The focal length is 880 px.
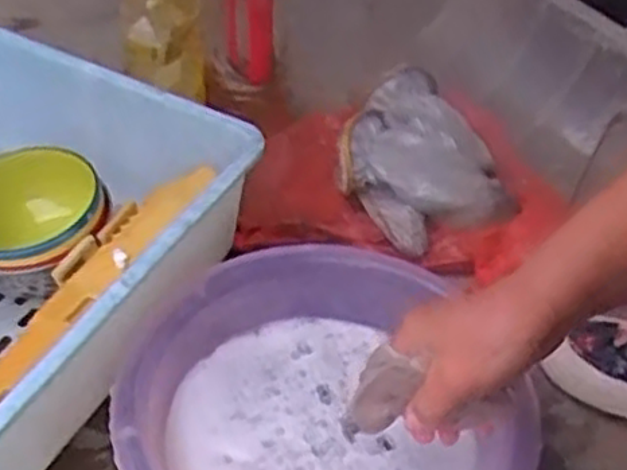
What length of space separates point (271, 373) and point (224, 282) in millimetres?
84

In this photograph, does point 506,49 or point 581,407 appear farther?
point 506,49

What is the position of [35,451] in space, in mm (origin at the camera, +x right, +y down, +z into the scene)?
(-187, 146, 588)

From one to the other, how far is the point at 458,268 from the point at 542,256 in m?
0.32

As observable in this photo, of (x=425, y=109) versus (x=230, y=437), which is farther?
(x=425, y=109)

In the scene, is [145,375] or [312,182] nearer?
[145,375]

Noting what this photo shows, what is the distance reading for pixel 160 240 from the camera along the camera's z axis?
2.065 ft

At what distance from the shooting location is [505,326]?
50.3cm

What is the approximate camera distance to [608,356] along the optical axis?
728 millimetres

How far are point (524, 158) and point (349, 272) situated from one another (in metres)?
0.31

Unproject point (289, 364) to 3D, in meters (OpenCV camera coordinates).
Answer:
(-0.019, 0.105, 0.712)

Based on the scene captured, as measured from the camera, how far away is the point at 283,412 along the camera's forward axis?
0.68 metres

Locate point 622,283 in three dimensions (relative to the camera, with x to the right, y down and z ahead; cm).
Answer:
(16.9, 2.7, 48.5)

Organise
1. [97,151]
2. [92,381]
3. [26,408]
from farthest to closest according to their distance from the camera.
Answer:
[97,151], [92,381], [26,408]

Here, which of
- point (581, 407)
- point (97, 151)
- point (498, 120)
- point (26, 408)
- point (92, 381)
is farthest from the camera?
point (498, 120)

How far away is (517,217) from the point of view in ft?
2.74

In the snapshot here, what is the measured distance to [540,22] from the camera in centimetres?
102.1

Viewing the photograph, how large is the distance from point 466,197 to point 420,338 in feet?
1.08

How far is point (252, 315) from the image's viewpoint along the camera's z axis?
2.373 ft

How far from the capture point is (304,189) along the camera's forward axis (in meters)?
0.88

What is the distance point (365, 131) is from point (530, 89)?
21.7 cm

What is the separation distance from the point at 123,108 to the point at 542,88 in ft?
1.51

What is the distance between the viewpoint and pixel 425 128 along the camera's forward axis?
35.58 inches
